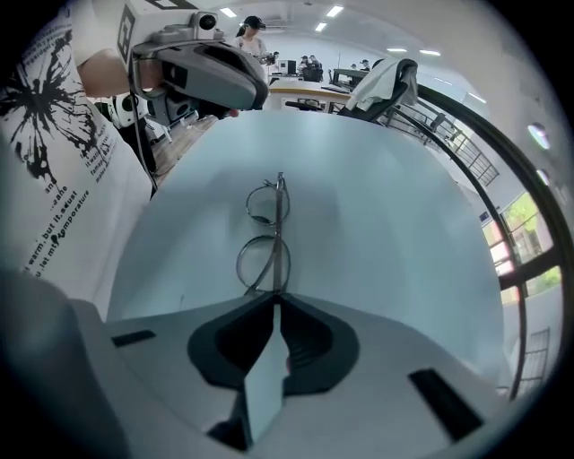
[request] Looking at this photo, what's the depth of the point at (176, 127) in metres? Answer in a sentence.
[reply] The distance from the camera to the point at (176, 127) is 2.350 meters.
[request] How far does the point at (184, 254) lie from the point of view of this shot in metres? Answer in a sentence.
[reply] The photo places the point at (184, 254) at a depth of 0.139 meters.
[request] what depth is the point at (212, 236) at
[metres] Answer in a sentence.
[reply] The camera is separated from the point at (212, 236) by 0.151 meters.
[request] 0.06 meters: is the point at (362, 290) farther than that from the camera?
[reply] yes
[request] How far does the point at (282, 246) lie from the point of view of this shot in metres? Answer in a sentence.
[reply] From where the picture was taken, the point at (282, 246) is about 0.144 meters away.
